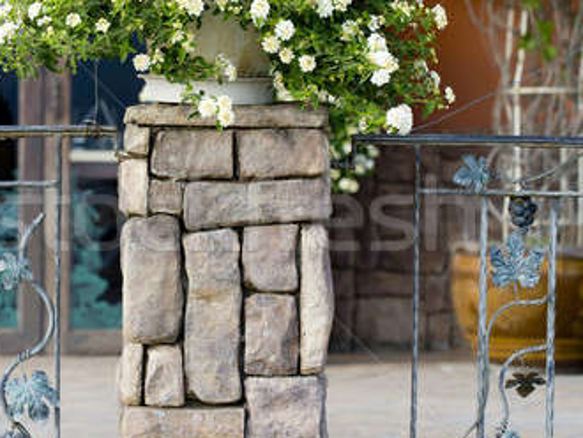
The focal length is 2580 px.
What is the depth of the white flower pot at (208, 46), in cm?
488.7
